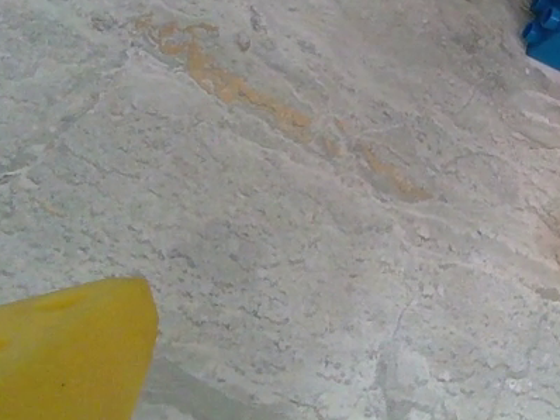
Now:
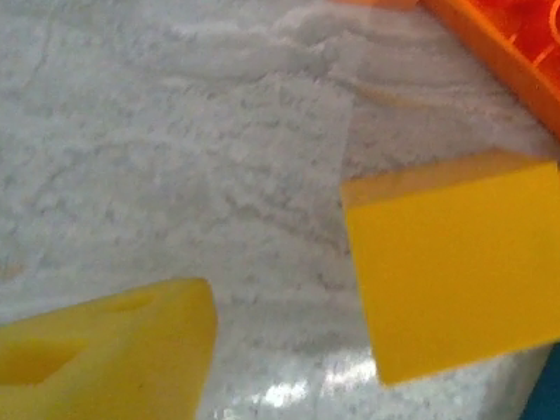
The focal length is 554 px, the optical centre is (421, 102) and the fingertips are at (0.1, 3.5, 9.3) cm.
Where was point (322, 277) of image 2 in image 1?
[557, 257]
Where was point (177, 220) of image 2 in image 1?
[502, 201]
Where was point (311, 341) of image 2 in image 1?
[545, 289]
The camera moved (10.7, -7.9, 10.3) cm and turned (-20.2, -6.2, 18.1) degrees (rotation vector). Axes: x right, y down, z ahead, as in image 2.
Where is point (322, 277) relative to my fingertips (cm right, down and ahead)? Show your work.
In image 1: (557, 257)
Lens distortion: small
Without the rotation = (557, 257) rotated by (20.2, 6.2, -18.1) degrees = (630, 3)
Disparity in x = 630 - 322 = 308 px
Pixels from centre = 630 - 421 = 209 px
Depth = (focal length · move right - pixels from centre · move ahead) / disparity = (554 · 10.7 - 209 · 10.3) / 308 = (5927.8 - 2152.7) / 308 = 3775.1 / 308 = 12.3 cm
Right of the camera = (x - centre x) · depth / focal length = (322 - 421) · 12.3 / 554 = -2.2 cm
Down from the camera = (y - centre y) · depth / focal length = (277 - 102) · 12.3 / 554 = 3.9 cm
From the fingertips = (right, down, depth) - fingertips = (-2.2, 3.9, 12.3) - (0.1, 3.5, 9.3) = (-2.3, 0.4, 3.0) cm
Between the fingers? no
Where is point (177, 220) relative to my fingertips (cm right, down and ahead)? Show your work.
In image 1: (502, 201)
Lens distortion: small
Without the rotation = (502, 201) rotated by (20.2, 6.2, -18.1) degrees = (561, -34)
Disparity in x = 561 - 177 = 384 px
Pixels from centre = 561 - 421 = 140 px
Depth = (focal length · move right - pixels from centre · move ahead) / disparity = (554 · 10.7 - 140 · 10.3) / 384 = (5927.8 - 1442) / 384 = 4485.8 / 384 = 11.7 cm
Right of the camera = (x - centre x) · depth / focal length = (177 - 421) · 11.7 / 554 = -5.2 cm
Down from the camera = (y - centre y) · depth / focal length = (220 - 102) · 11.7 / 554 = 2.5 cm
From the fingertips = (right, down, depth) - fingertips = (-5.2, 2.5, 11.7) - (0.1, 3.5, 9.3) = (-5.3, -1.0, 2.4) cm
Between the fingers? no
